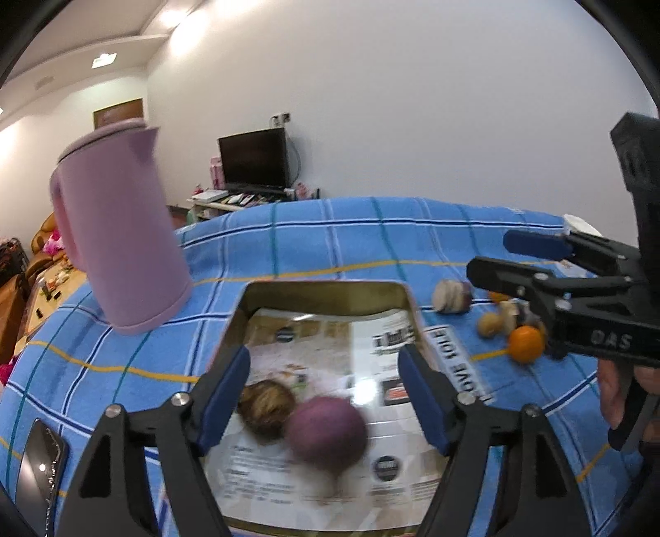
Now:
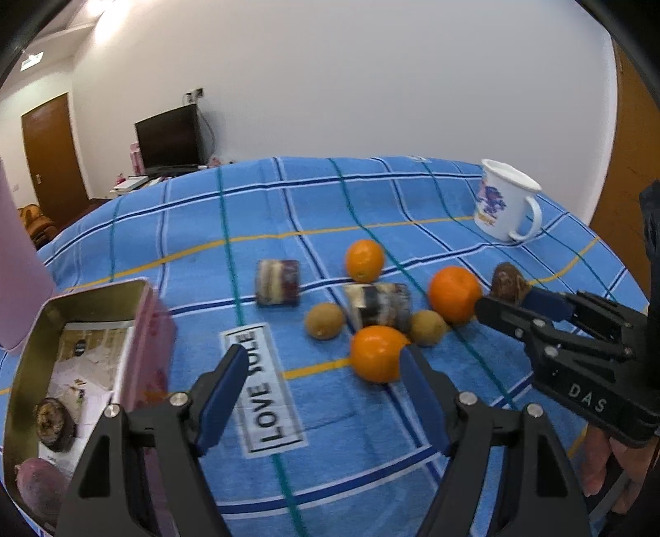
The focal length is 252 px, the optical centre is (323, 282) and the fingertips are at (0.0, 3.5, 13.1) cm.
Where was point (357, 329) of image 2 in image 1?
[512, 329]
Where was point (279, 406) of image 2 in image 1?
[474, 377]
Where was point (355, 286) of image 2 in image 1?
[509, 302]
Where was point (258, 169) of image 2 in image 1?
[407, 206]
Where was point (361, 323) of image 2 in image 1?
[515, 325]
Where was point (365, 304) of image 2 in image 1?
[518, 313]
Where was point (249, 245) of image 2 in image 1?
[414, 268]
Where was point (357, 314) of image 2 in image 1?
[512, 320]
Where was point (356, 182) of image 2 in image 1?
[479, 227]
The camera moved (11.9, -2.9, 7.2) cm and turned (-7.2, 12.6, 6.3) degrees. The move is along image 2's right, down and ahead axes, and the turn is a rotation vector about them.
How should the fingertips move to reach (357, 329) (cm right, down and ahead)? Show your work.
In image 1: (512, 329)
Lens distortion: too large to triangulate
Estimated depth ≈ 17.0 cm
Right of the camera = (x − centre x) × depth / focal length = (357 − 323) × 17.0 / 252 = 2.3 cm
Down from the camera = (y − centre y) × depth / focal length = (329 − 282) × 17.0 / 252 = 3.2 cm
Offset = (right, down, depth) − fingertips = (2.3, 3.2, 17.0) − (0.0, 3.5, 13.1) = (2.3, -0.3, 3.9) cm
Between the fingers? no
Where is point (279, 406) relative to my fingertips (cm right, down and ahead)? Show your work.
In image 1: (474, 377)
Lens distortion: too large to triangulate
Estimated depth ≈ 13.7 cm
Right of the camera ≈ -2.6 cm
Down from the camera ≈ 7.4 cm
Offset = (right, down, depth) − fingertips = (-2.6, 7.4, 13.7) − (0.0, 3.5, 13.1) = (-2.6, 3.9, 0.6) cm
Between the fingers? no
